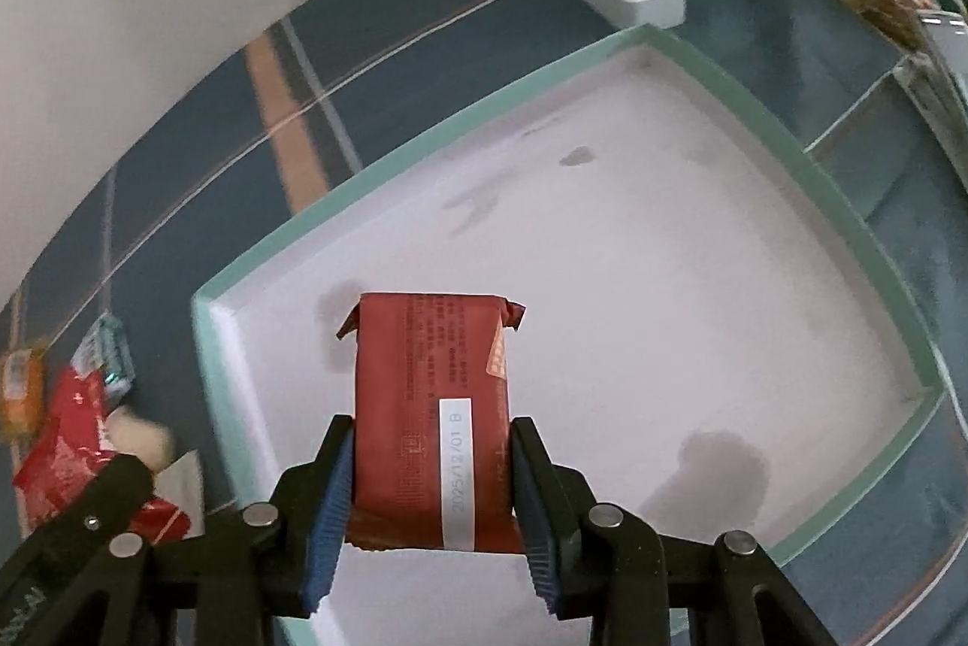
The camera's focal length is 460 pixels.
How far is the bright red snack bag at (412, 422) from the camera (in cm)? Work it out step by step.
Physical span: about 3.6 cm
Edges: (355, 422), (509, 423)
Span in the image = sqrt((509 - 355)^2 + (423 - 422)^2) = 154 px
Depth = focal length * physical span / span in the image = 460 * 3.6 / 154 = 10.8 cm
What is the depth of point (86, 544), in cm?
7.8
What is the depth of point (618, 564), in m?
0.061
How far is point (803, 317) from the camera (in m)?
0.150
